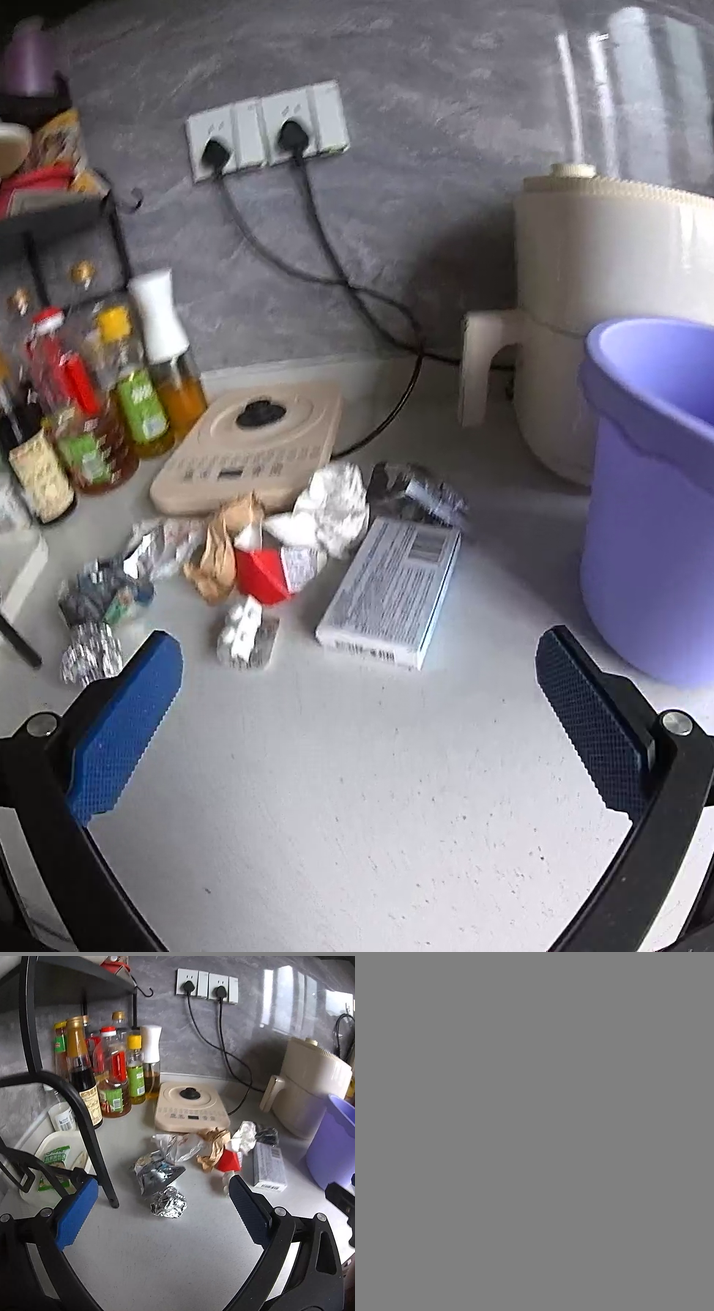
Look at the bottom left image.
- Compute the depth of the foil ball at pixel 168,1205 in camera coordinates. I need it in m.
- 0.208 meters
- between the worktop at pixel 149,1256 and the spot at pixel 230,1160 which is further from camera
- the spot at pixel 230,1160
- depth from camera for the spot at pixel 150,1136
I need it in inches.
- 13.8 inches
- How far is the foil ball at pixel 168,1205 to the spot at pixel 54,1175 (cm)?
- 15.8 centimeters
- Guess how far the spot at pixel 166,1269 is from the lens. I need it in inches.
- 6.3 inches
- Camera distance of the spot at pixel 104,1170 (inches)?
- 6.5 inches
